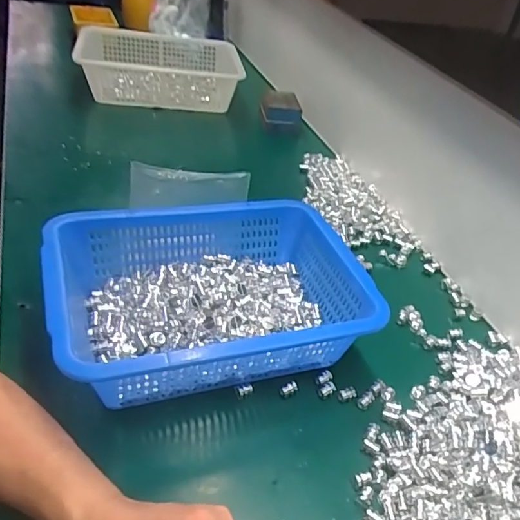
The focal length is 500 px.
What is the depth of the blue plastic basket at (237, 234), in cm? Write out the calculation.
Opposite edges: (47, 332), (387, 301)
Real span ≈ 35.9 cm
Apparent span = sqrt((387 - 47)^2 + (332 - 301)^2) = 341 px
Depth = focal length * real span / apparent span = 500 * 35.9 / 341 = 52.6 cm
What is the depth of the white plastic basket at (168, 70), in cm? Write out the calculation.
Opposite edges: (73, 61), (245, 77)
Real span ≈ 34.9 cm
Apparent span = sqrt((245 - 73)^2 + (77 - 61)^2) = 173 px
Depth = focal length * real span / apparent span = 500 * 34.9 / 173 = 100.9 cm
